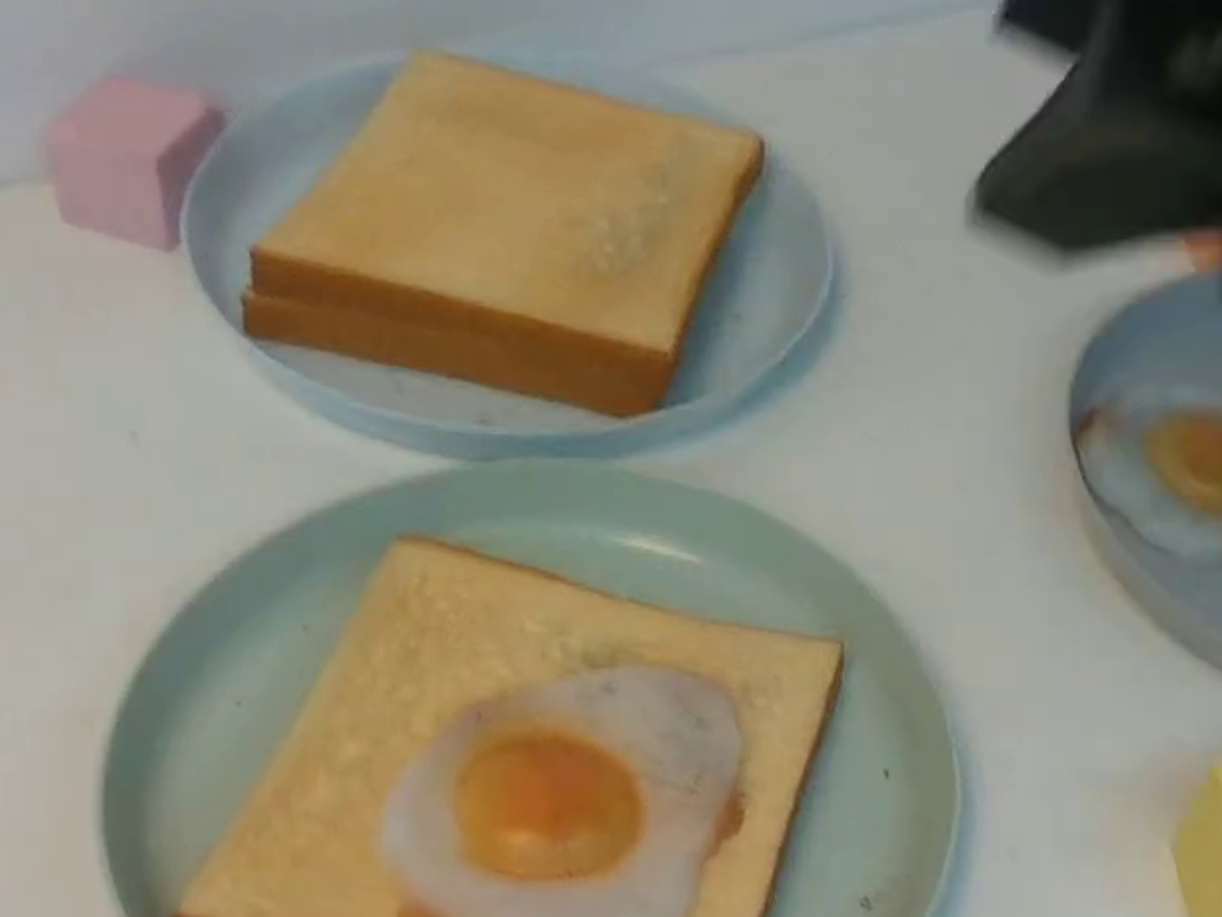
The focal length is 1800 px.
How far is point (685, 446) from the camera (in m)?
0.509
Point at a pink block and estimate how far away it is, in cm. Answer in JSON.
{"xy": [128, 158], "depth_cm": 51.0}
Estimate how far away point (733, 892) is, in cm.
37.7
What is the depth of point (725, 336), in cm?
54.2
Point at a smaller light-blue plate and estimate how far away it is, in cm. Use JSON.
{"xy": [777, 238], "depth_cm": 58.4}
